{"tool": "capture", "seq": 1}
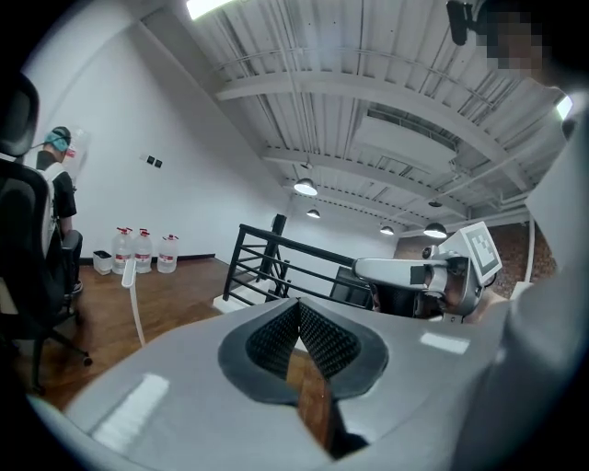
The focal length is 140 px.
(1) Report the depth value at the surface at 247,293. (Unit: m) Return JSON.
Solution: {"value_m": 1.75}
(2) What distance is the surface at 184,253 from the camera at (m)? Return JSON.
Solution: {"value_m": 2.06}
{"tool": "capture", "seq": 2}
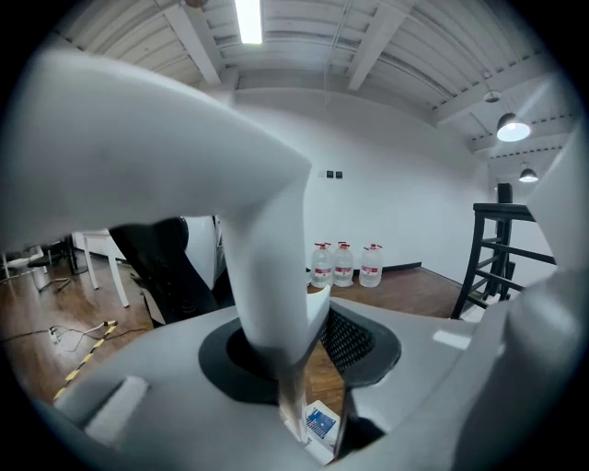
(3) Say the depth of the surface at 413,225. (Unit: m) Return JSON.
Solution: {"value_m": 1.81}
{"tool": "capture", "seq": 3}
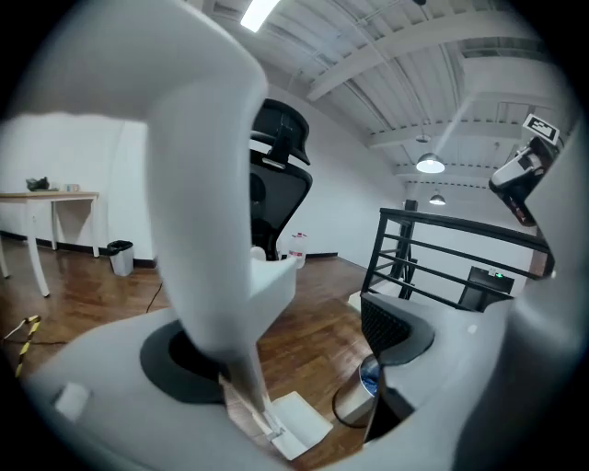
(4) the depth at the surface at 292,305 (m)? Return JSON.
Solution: {"value_m": 1.12}
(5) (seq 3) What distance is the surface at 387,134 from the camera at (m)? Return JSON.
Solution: {"value_m": 2.32}
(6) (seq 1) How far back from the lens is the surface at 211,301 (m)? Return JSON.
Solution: {"value_m": 1.38}
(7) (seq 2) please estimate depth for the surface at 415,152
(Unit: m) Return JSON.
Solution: {"value_m": 1.62}
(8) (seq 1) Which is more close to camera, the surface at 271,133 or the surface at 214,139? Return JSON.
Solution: {"value": "surface at 214,139"}
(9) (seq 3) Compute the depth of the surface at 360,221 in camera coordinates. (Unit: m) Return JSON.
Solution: {"value_m": 3.18}
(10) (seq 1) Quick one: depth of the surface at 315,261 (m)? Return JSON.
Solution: {"value_m": 6.21}
